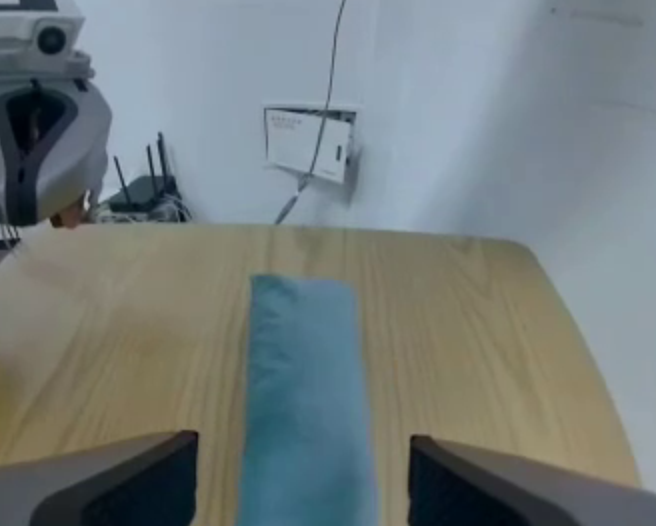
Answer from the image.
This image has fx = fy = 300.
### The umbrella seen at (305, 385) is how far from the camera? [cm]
19.0 centimeters.

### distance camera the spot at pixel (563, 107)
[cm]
25.8 centimeters.

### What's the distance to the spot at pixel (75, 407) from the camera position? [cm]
15.9 centimeters.

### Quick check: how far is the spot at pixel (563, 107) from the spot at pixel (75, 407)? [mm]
508 millimeters.

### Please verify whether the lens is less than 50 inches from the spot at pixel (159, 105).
Yes.

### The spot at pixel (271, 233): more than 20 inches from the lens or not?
No.

